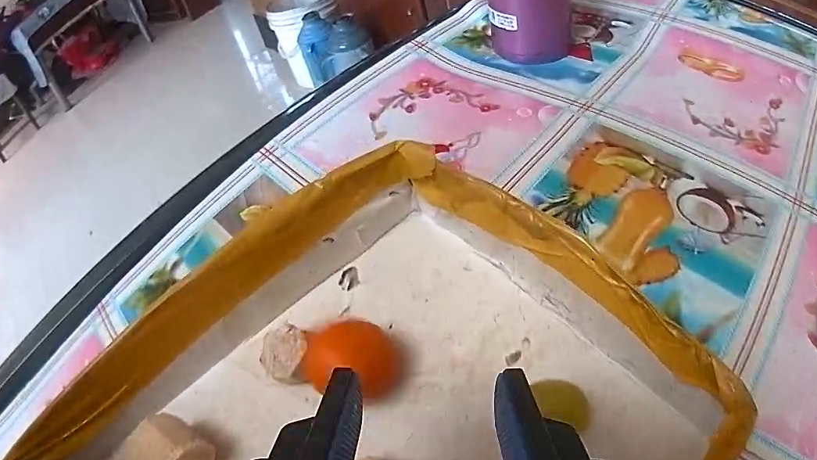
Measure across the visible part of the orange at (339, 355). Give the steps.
Real span ~ 3.8 cm
Edges: (305, 350), (400, 364)
Apparent span = sqrt((400 - 305)**2 + (364 - 350)**2) = 96 px
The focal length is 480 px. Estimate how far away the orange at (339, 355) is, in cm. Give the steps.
Depth = focal length * real span / apparent span = 480 * 3.8 / 96 = 19.0 cm
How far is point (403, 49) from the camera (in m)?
0.350
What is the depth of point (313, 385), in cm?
18.6
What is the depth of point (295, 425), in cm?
9.6
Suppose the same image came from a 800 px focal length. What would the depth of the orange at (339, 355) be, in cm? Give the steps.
Depth = focal length * real span / apparent span = 800 * 3.8 / 96 = 31.7 cm
